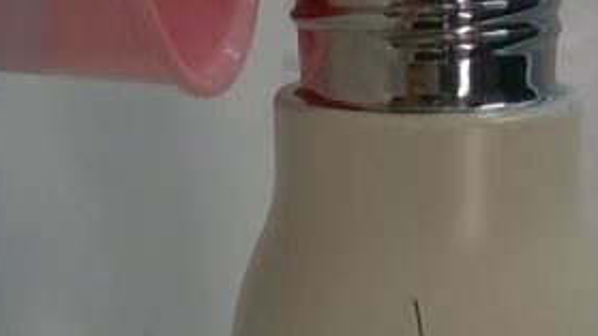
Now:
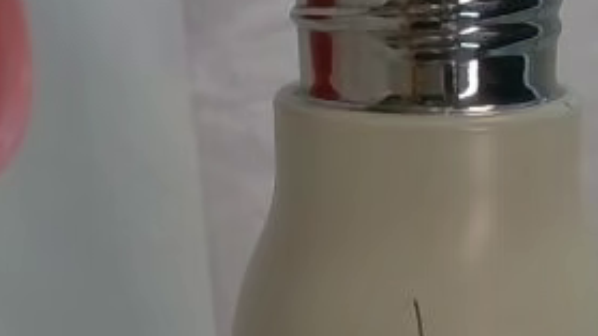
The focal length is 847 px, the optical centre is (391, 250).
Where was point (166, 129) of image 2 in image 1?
[259, 80]
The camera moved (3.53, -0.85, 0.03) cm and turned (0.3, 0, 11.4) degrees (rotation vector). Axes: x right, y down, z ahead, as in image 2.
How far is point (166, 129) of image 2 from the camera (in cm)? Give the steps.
In image 1: (259, 80)
Lens distortion: small
Without the rotation = (259, 80) rotated by (-0.3, 0, -11.4) degrees = (229, 114)
Parallax in x = 229 - 166 = 63 px
Pixels from centre = 229 - 391 = -162 px
Depth = (focal length × move right - pixels from centre × move ahead) / parallax = (847 × 3.53 - (-162) × 0.03) / 63 = (2989.91 - (-4.86)) / 63 = 2994.77 / 63 = 47.5 cm
